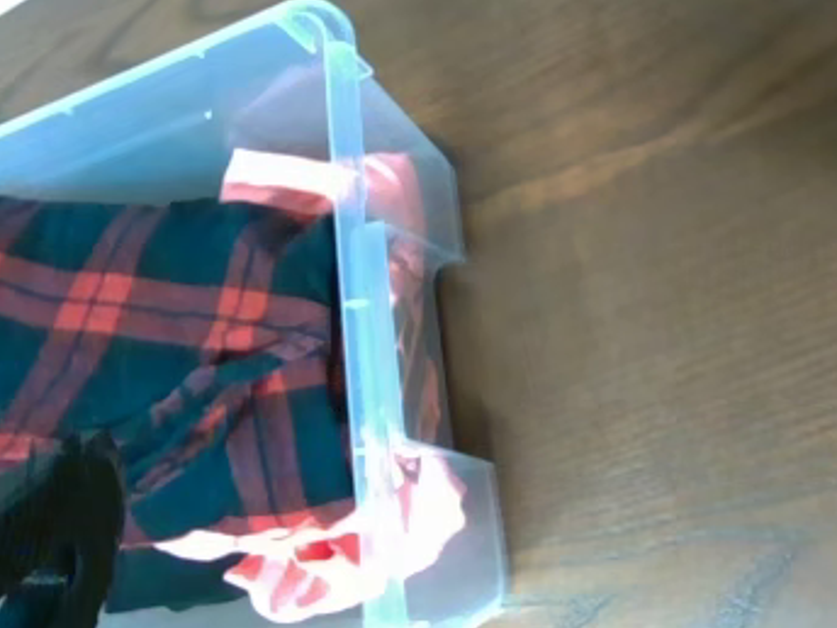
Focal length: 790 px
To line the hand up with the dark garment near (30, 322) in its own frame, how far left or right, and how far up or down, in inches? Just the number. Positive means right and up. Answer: [-9.0, -5.1]
